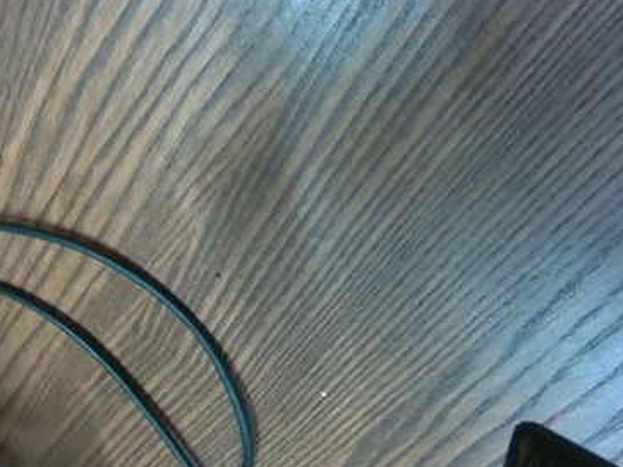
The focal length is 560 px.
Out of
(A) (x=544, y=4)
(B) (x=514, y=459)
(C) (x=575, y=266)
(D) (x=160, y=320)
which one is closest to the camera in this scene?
(B) (x=514, y=459)

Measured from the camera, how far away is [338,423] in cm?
20.1

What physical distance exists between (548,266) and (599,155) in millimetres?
33

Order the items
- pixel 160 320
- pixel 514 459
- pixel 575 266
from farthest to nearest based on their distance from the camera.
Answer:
pixel 160 320
pixel 575 266
pixel 514 459

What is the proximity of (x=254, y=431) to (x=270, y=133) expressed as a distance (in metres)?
0.117

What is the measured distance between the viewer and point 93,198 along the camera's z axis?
0.187 meters

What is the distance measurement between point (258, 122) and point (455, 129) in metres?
0.055

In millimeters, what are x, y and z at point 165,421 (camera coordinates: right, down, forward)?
(-60, 78, 222)

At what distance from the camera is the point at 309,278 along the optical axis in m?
0.181

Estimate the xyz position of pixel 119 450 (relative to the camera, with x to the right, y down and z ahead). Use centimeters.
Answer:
(-8.5, 9.7, 23.6)

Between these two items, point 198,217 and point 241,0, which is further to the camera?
point 198,217

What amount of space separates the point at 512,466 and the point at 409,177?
0.275ft

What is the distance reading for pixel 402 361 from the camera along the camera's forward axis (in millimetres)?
185

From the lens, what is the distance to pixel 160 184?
179 mm

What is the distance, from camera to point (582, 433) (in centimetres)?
18.1

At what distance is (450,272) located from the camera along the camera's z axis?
6.68 inches

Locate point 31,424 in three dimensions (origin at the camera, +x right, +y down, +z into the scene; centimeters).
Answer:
(-13.1, 9.0, 24.4)

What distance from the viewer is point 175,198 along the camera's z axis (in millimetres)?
180

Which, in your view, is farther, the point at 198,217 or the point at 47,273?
the point at 47,273

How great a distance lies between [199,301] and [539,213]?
0.362 ft

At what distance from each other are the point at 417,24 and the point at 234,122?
57mm

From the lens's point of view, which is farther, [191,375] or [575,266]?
[191,375]

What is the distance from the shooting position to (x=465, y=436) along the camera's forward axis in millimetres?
191
